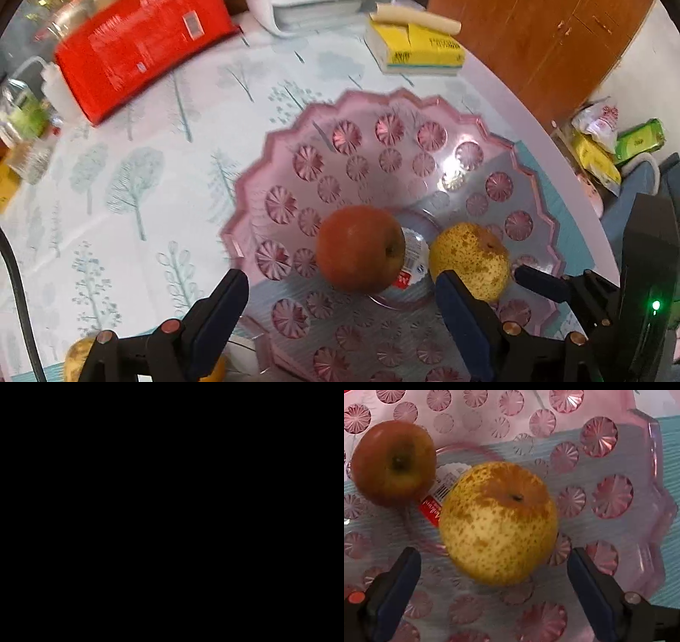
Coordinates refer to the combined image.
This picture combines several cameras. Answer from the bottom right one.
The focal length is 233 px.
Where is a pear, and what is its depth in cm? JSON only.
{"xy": [499, 523], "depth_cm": 10.2}
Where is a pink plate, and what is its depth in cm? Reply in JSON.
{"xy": [626, 409], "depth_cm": 12.7}
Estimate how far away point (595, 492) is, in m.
0.137
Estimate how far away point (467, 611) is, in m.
0.125
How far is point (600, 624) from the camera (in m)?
0.068
